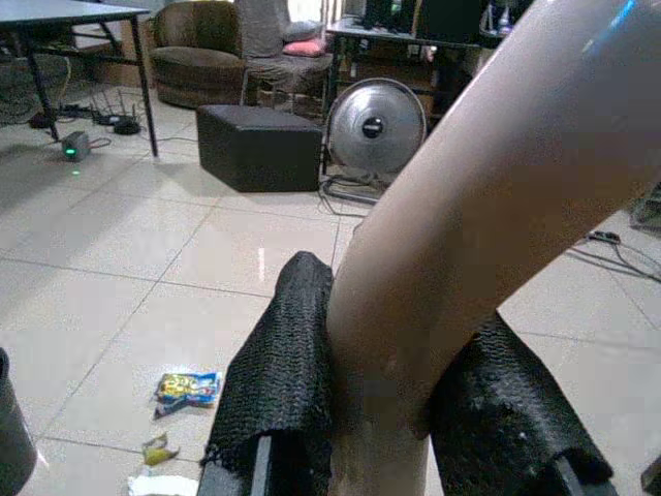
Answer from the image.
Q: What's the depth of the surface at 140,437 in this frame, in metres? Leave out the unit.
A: 0.831
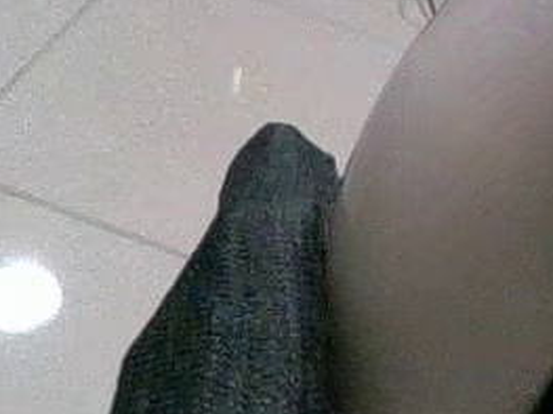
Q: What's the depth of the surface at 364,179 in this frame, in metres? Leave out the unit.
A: 0.069
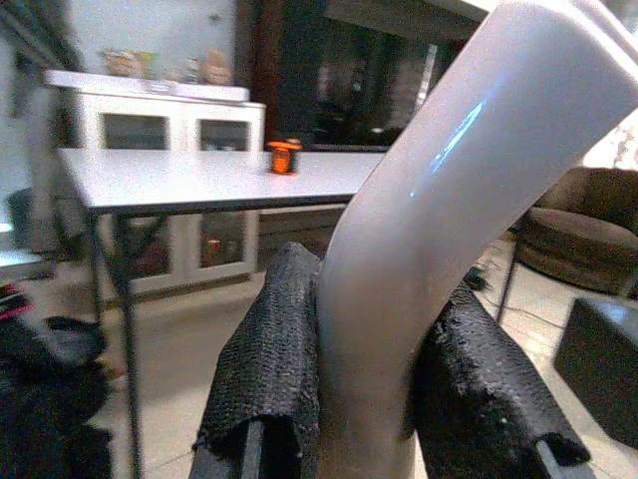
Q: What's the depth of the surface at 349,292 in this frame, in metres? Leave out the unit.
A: 0.065
